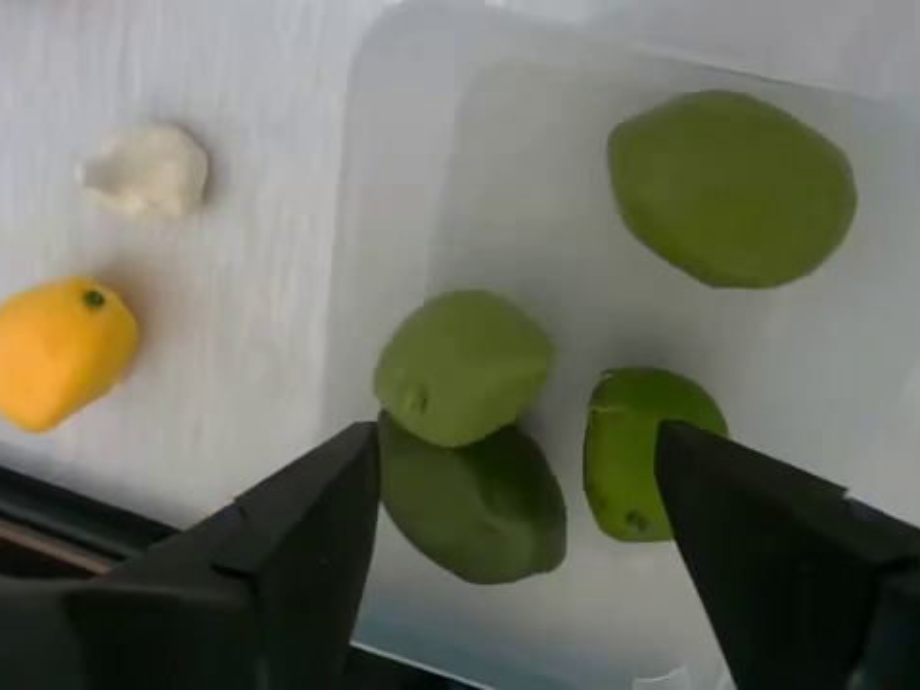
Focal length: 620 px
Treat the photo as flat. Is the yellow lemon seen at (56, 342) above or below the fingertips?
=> Above
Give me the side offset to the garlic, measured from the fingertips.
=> Left by 4.8 inches
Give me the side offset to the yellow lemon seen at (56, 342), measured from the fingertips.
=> Left by 6.4 inches
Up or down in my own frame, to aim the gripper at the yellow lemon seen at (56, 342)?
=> Down
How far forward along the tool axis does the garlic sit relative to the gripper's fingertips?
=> About 5.0 inches
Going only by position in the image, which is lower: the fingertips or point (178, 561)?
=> Point (178, 561)
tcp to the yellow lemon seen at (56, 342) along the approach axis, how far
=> About 4.8 inches
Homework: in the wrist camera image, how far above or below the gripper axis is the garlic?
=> Up by 1.6 inches
